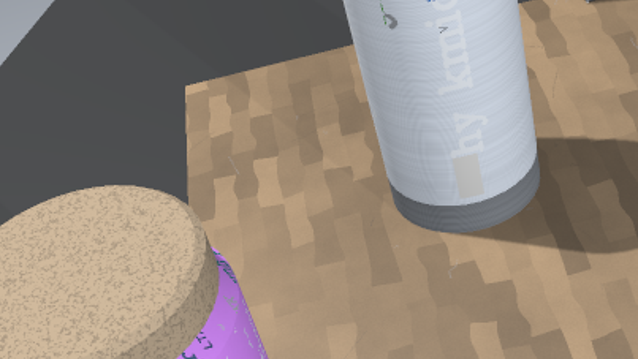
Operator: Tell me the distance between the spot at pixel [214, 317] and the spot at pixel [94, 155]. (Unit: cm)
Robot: Around 30.9 centimeters.
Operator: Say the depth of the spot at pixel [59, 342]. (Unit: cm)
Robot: The spot at pixel [59, 342] sits about 24.9 centimeters away.
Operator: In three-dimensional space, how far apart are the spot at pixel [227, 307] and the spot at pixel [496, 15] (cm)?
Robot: I get 18.1 centimeters.
